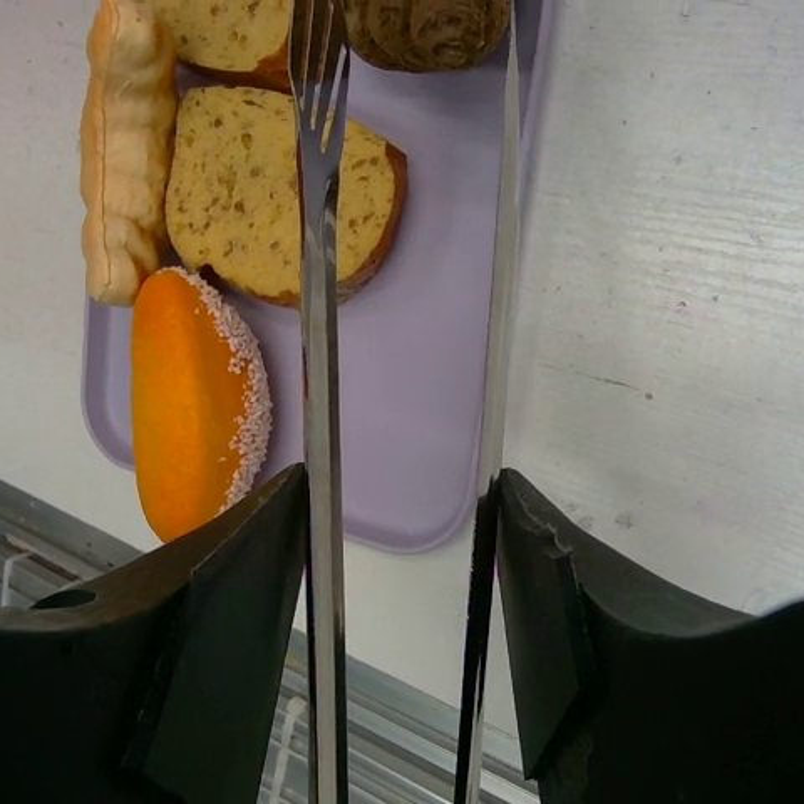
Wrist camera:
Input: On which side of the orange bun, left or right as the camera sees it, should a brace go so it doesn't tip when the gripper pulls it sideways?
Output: right
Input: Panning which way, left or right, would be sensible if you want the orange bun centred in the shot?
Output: left
